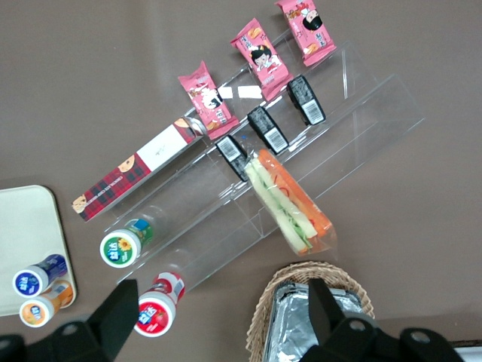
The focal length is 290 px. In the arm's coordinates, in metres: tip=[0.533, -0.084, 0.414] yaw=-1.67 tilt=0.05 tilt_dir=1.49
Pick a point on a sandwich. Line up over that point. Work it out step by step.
Sandwich: pixel (290, 204)
Going straight down, the gripper lands at: (250, 180)
Error right in the picture ≈ 0.056 m
Error up in the picture ≈ -0.004 m
Picture right, in the arm's axes = (cos(yaw), sin(yaw)) = (cos(-1.67), sin(-1.67)) = (-0.099, -0.995)
Picture up, in the arm's axes = (-sin(yaw), cos(yaw)) = (0.995, -0.099)
Move = error right · picture right + error up · picture up = 0.056 · (-0.099, -0.995) + (-0.004) · (0.995, -0.099) = (-0.010, -0.055) m
Target = tip + move = (0.533, -0.084) + (-0.010, -0.055) = (0.523, -0.139) m
Distance to move = √((-0.010)² + (-0.055)²) = 0.056 m
Lined up already (within 0.02 m)? 0.056 ≥ 0.02, so no
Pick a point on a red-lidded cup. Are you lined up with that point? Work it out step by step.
Red-lidded cup: pixel (154, 314)
Going straight down, the gripper lands at: (250, 180)
Error right in the picture ≈ -0.118 m
Error up in the picture ≈ -0.138 m
Picture right, in the arm's axes = (cos(yaw), sin(yaw)) = (cos(-1.67), sin(-1.67)) = (-0.099, -0.995)
Picture up, in the arm's axes = (-sin(yaw), cos(yaw)) = (0.995, -0.099)
Move = error right · picture right + error up · picture up = -0.118 · (-0.099, -0.995) + (-0.138) · (0.995, -0.099) = (-0.126, 0.131) m
Target = tip + move = (0.533, -0.084) + (-0.126, 0.131) = (0.407, 0.047) m
Distance to move = √((-0.126)² + 0.131²) = 0.182 m
Lined up (within 0.02 m)? 0.182 ≥ 0.02, so no
